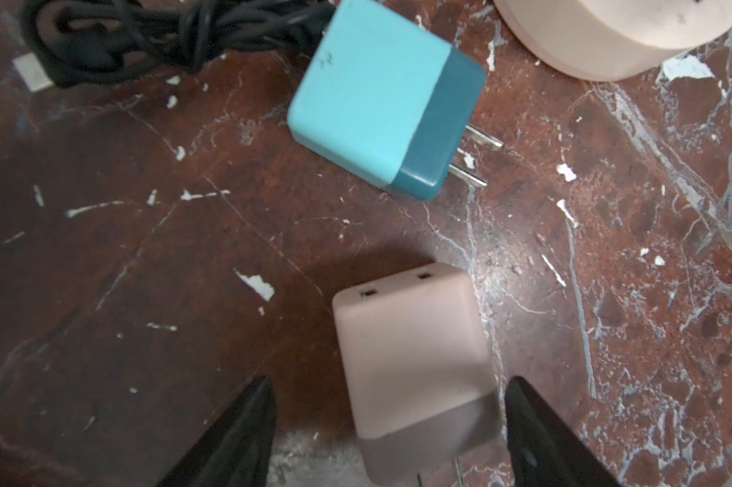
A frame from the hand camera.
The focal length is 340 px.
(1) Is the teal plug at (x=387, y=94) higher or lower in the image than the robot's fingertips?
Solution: Higher.
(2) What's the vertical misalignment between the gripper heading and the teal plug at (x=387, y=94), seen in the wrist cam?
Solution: Up by 0.071 m.
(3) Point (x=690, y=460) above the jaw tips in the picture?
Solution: No.
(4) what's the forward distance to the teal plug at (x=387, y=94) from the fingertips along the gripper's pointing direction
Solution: ~0.031 m.
